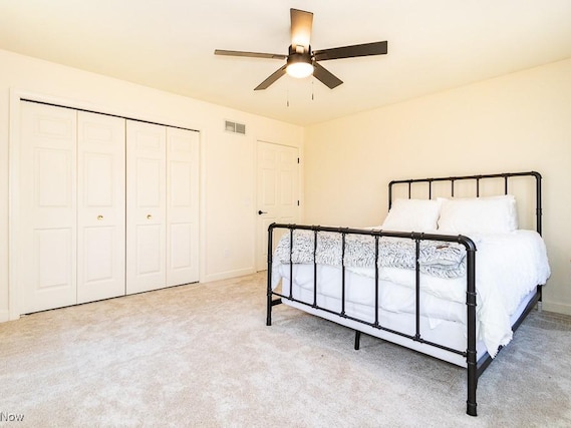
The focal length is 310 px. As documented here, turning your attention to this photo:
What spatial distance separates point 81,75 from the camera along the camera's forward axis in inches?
124

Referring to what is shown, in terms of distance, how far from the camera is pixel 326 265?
87.6 inches

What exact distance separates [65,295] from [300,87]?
3353 millimetres

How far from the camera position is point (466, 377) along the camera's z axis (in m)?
1.82

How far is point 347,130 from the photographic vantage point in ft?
15.3

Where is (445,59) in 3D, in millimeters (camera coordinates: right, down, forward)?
(1496, -1446, 2843)

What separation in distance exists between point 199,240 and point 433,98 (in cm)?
346

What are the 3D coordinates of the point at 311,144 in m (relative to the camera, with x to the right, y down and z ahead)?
(0.45, -1.18, 5.21)

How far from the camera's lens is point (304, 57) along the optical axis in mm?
2061

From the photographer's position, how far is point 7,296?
2785 mm

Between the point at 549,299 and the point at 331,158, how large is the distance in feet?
10.4

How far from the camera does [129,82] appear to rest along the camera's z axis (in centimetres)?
347

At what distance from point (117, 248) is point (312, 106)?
3036mm

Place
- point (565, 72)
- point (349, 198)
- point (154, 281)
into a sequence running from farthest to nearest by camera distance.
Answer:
point (349, 198) → point (154, 281) → point (565, 72)

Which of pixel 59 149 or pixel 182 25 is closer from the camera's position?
pixel 182 25

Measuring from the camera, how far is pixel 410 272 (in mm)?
1776

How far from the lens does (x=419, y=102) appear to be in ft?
12.6

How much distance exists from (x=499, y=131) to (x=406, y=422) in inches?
122

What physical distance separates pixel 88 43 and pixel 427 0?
271 cm

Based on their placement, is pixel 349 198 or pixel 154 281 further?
pixel 349 198

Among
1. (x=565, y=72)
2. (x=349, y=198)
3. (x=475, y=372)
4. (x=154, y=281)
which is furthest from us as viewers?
(x=349, y=198)

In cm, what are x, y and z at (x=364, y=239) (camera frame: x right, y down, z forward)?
(57, 18, 217)

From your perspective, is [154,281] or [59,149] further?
[154,281]
